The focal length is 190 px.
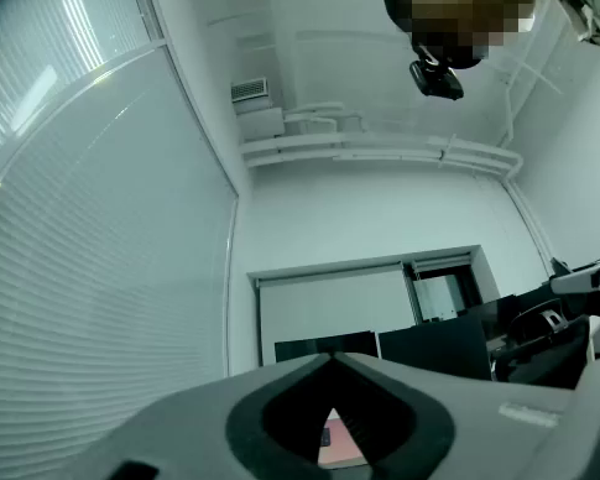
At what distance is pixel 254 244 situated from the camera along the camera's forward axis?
160.0 cm

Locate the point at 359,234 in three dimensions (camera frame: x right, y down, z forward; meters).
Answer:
(0.495, -0.054, 1.519)

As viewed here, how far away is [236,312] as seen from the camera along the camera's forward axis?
119.4 cm

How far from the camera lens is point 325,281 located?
150.5 centimetres

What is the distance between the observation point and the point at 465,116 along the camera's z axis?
1.615 metres

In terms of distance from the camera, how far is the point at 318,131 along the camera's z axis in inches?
74.06

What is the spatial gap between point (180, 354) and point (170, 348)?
0.065 metres

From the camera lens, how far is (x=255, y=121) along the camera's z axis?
5.302 ft

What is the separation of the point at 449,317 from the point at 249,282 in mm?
1975

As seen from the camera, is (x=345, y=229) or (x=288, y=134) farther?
(x=288, y=134)

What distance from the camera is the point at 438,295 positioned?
1.553 m

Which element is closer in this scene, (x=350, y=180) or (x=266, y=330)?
(x=266, y=330)

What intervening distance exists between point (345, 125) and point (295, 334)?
2.104m

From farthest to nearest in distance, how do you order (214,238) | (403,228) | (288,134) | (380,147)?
(288,134) → (380,147) → (403,228) → (214,238)

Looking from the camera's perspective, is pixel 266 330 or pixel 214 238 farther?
pixel 266 330

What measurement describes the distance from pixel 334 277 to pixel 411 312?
70.8 cm

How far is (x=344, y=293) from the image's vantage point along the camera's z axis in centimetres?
143.2

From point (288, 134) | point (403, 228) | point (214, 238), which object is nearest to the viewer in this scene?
point (214, 238)

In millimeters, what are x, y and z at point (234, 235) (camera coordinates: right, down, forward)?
(-483, -37, 1370)

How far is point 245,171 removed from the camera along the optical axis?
1.761 meters

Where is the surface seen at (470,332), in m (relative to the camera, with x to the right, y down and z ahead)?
(0.726, 0.380, 0.541)

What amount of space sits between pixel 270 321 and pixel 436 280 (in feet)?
5.627

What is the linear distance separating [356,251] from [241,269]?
91.0 centimetres
